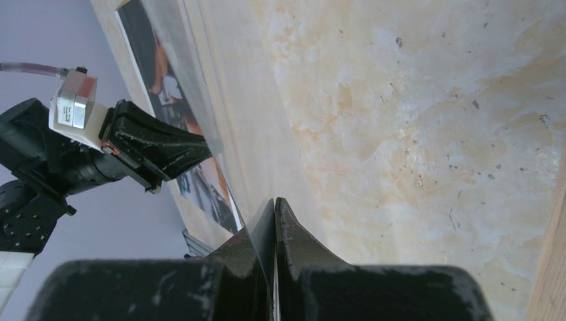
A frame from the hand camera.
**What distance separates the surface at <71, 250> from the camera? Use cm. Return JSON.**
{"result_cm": 71.4}

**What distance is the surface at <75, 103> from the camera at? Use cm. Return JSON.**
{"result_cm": 26.7}

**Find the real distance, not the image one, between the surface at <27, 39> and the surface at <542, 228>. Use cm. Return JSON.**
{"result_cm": 94.5}

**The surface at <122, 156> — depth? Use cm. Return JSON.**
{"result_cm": 31.4}

